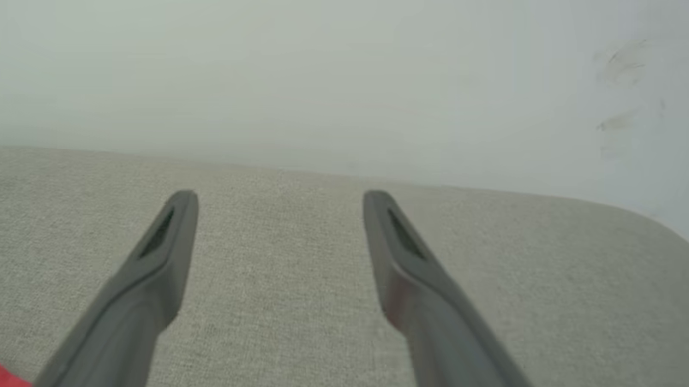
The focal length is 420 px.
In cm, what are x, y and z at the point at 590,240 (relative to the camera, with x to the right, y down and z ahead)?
(22.0, 4.2, 41.7)

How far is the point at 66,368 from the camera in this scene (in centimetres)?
5.7

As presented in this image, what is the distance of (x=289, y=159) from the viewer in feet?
2.173

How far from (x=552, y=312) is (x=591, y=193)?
1.388 feet

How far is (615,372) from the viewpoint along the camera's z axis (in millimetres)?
292

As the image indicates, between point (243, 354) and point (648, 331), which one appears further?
point (648, 331)

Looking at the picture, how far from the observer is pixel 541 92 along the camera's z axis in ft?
1.969

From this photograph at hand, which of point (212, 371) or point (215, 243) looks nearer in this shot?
point (212, 371)

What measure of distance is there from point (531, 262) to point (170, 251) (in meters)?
0.351

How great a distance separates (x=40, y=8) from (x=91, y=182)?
13.97 inches

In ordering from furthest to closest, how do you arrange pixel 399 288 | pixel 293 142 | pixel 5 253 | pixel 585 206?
pixel 293 142 → pixel 585 206 → pixel 5 253 → pixel 399 288

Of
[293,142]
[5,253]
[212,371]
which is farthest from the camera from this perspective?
[293,142]

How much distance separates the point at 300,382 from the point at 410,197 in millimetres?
243

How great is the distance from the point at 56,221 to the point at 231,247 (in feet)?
0.534

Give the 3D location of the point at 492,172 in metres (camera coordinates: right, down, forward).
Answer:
(0.217, -0.033, 0.670)

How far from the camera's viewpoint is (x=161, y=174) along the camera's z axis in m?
0.429

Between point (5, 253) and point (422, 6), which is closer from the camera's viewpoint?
point (5, 253)

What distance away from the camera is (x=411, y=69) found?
587 mm

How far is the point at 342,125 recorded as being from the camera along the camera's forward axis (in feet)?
2.071

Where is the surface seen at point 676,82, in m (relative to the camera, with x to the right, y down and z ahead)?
(0.421, -0.143, 0.588)

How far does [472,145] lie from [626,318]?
349 millimetres

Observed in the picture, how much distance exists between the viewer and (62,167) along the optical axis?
0.420 m

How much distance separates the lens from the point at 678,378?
0.980 feet
